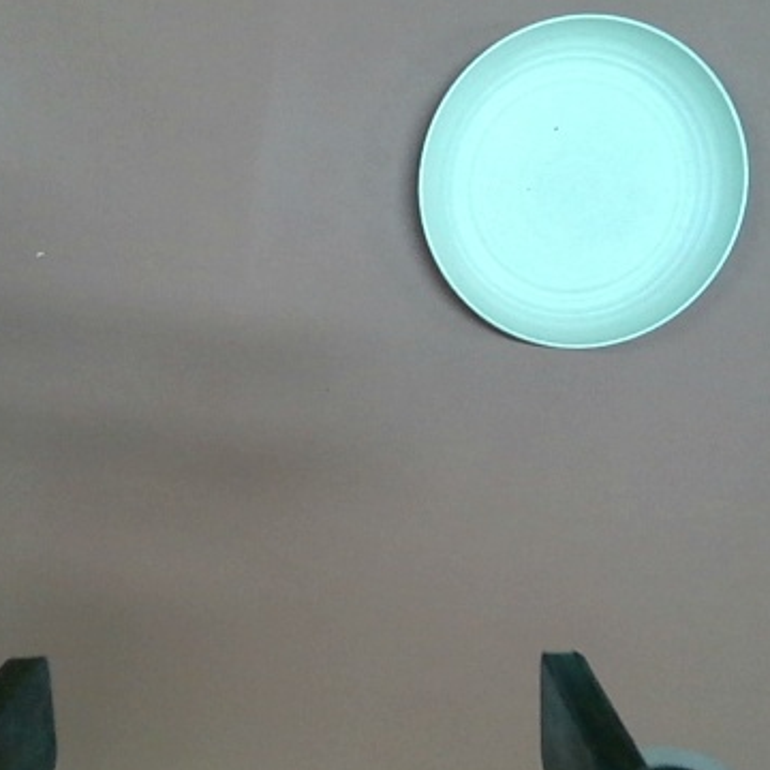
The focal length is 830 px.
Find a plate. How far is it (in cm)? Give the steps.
Location: (582, 174)
Endpoints: (583, 16), (583, 347)
Size in pixels = 347 − 16 = 331 px
Physical size ≈ 22.5 cm
Depth = focal length × physical size / size in pixels = 830 × 22.5 / 331 = 56.4 cm
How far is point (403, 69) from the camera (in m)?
0.579
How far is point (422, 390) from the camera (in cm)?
61.3
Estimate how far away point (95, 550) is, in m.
0.644
